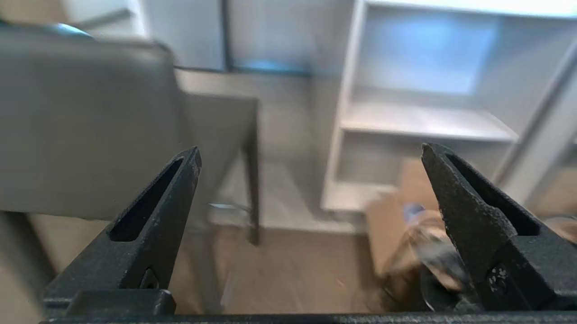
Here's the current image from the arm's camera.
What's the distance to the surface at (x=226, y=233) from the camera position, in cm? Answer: 106.6 centimeters
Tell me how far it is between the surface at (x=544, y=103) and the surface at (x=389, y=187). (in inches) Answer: 21.2 inches
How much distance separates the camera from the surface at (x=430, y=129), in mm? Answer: 863 millimeters
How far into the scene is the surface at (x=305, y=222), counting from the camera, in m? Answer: 1.131 meters
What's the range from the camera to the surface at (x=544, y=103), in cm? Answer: 79.2 centimeters
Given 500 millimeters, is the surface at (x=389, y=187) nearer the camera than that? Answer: no
